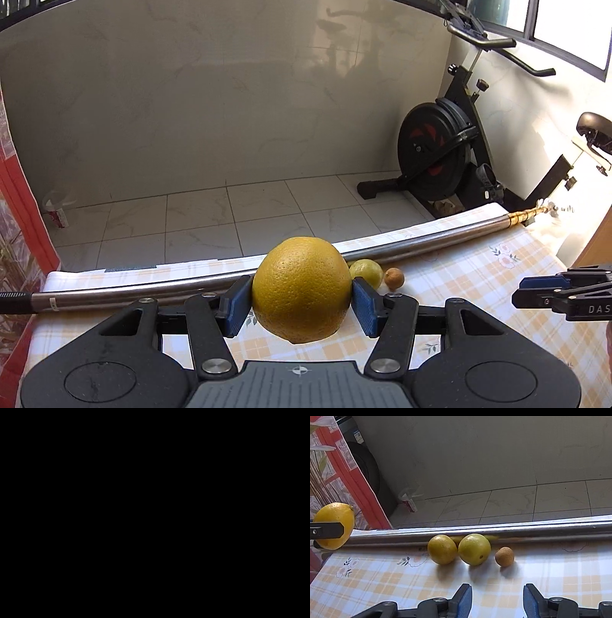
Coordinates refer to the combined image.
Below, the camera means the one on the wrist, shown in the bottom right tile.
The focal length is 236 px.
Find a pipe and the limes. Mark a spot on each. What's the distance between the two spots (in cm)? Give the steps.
Pipe: at (560, 526), depth ≈ 33.3 cm
Limes: at (474, 549), depth ≈ 33.6 cm
Offset across the image ≈ 12.8 cm
Depth offset = 33.6 - 33.3 = 0.3 cm
Straight-line distance = √(offset across the image² + depth offset²) = √(12.8² + 0.3²) = 12.8 cm
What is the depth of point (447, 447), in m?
1.371
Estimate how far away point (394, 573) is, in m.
0.394
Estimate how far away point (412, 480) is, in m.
1.594
